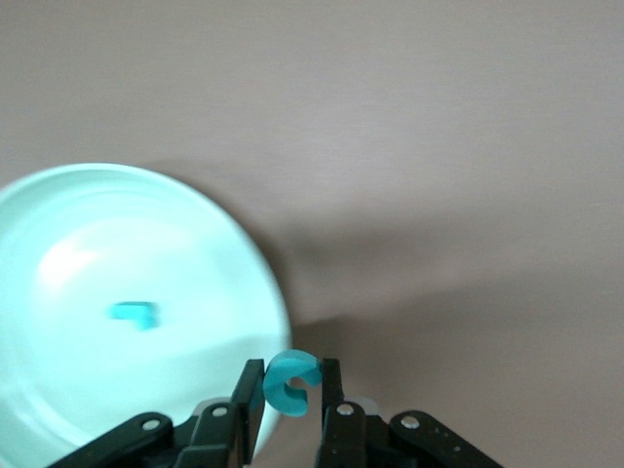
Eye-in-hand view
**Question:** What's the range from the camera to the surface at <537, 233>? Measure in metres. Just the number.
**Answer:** 0.207

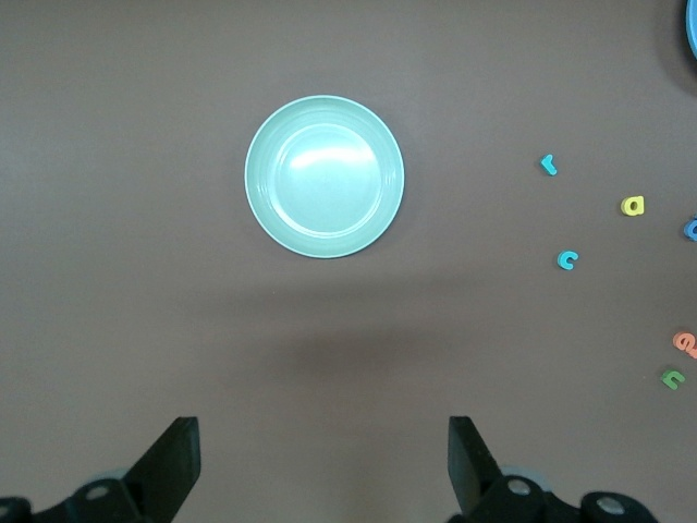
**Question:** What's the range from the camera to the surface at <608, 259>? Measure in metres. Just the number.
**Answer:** 0.561

